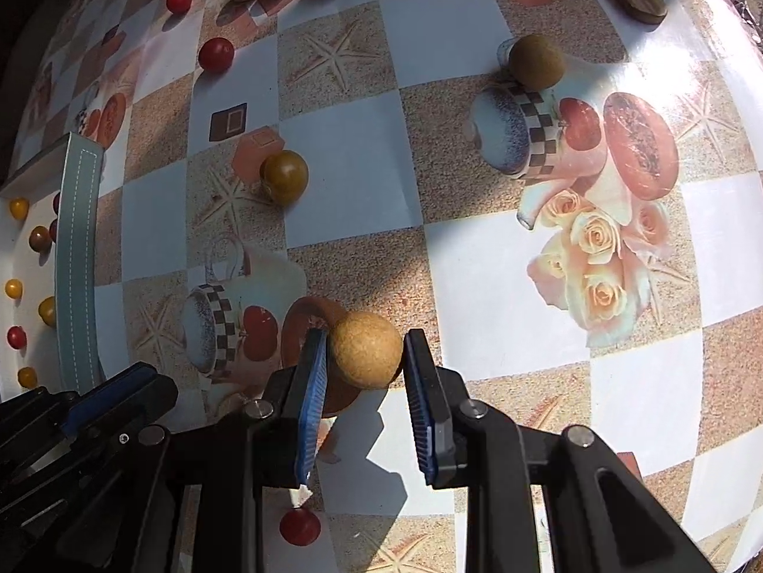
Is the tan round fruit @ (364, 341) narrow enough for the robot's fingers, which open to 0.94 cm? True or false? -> false
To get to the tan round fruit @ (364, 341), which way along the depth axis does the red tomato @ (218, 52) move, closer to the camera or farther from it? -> closer
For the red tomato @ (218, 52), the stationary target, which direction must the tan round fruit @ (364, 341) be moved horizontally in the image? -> left
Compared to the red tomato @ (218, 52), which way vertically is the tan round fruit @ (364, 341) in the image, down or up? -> down
